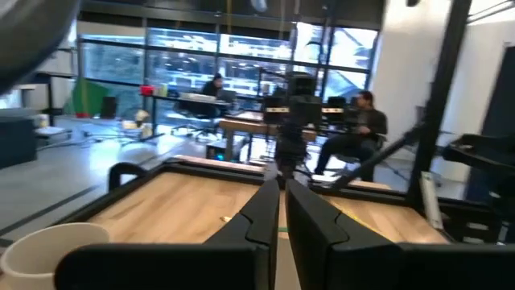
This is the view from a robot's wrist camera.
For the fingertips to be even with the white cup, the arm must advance 0.106 meters.
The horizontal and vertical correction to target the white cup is 0.234 meters to the left and 0.133 meters down.
